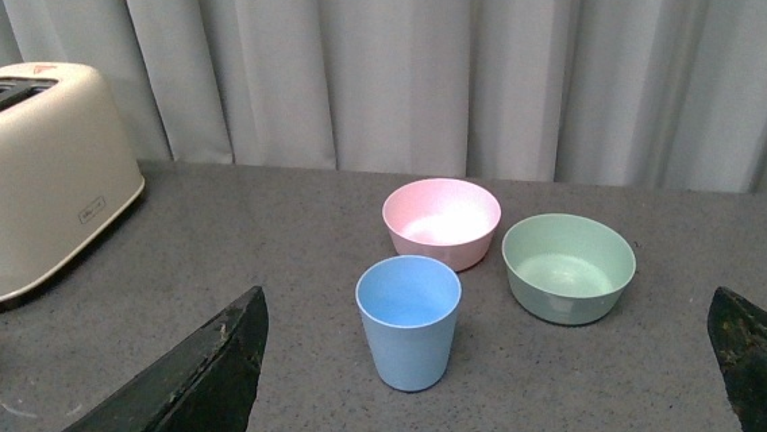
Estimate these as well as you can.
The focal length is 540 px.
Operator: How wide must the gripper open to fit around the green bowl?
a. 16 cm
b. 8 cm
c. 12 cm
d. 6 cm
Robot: c.
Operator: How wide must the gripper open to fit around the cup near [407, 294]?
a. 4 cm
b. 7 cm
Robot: b.
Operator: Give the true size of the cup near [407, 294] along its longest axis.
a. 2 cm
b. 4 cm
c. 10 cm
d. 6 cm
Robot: c.
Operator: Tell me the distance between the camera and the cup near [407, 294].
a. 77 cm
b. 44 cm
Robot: b.
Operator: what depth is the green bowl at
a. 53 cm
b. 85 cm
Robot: a.
